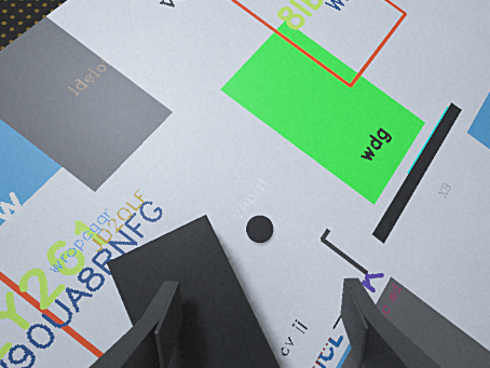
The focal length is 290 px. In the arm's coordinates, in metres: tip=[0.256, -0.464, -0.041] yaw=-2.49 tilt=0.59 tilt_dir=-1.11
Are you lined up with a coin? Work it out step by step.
Coin: at (259, 229)
Spot straight below the gripper: (251, 286)
Gap right in the image ≈ 0.006 m
Gap up in the image ≈ 0.036 m
Image right, in the arm's axes = (cos(yaw), sin(yaw)) = (cos(-2.49), sin(-2.49)) = (-0.795, -0.606)
Image up, in the arm's axes = (-sin(yaw), cos(yaw)) = (0.606, -0.795)
Move = gap right × image right + gap up × image up = 0.006 × (-0.795, -0.606) + 0.036 × (0.606, -0.795) = (0.017, -0.032) m
Goal = tip + move = (0.256, -0.464) + (0.017, -0.032) = (0.273, -0.496) m
Distance to move = √(0.017² + (-0.032)²) = 0.036 m
Lined up (within 0.02 m)? 0.036 ≥ 0.02, so no
